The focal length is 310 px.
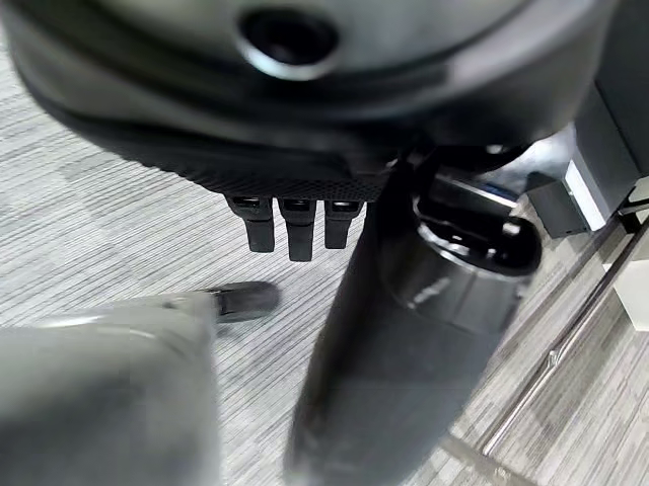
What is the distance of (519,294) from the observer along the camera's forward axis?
0.217 feet

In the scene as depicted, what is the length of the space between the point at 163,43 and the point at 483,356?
8.6cm

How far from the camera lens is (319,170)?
0.070 metres

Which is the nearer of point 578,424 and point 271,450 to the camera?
point 271,450

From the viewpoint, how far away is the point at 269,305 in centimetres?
61.8

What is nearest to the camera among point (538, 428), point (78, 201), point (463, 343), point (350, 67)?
point (350, 67)

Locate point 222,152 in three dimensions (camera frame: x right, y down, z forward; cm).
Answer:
(-2.4, -2.1, 6.3)

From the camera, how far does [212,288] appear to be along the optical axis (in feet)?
1.960

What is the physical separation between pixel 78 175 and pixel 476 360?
2.309 feet

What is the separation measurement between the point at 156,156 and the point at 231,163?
0.051 feet

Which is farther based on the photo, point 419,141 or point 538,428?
point 538,428

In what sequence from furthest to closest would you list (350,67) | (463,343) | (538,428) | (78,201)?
1. (538,428)
2. (78,201)
3. (463,343)
4. (350,67)

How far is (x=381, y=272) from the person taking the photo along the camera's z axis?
73 mm

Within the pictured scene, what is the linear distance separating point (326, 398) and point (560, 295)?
1.046m

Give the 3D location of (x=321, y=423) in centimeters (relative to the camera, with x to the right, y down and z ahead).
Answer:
(-0.5, 5.2, 9.6)

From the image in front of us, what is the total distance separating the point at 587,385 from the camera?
903 millimetres

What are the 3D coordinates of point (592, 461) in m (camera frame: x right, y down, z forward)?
(0.737, 0.600, 0.882)

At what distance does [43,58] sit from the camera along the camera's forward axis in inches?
1.87

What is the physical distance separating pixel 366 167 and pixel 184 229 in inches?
23.91

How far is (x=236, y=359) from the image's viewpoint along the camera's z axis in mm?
601

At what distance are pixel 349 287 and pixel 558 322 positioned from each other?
1.037 m

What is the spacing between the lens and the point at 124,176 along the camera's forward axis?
0.570 metres

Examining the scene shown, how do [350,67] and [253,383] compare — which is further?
[253,383]
